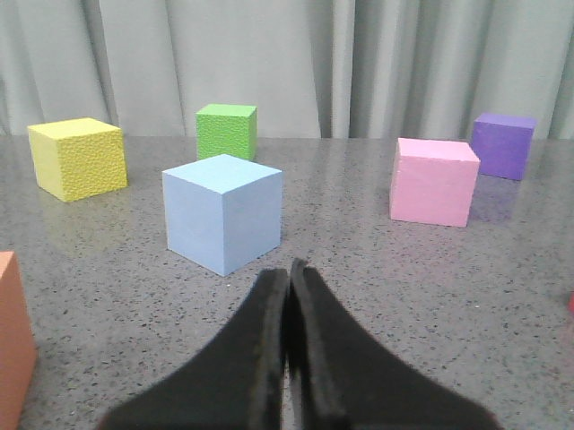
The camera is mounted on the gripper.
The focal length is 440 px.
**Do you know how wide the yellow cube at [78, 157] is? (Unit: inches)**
3.3 inches

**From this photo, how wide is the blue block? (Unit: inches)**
3.2 inches

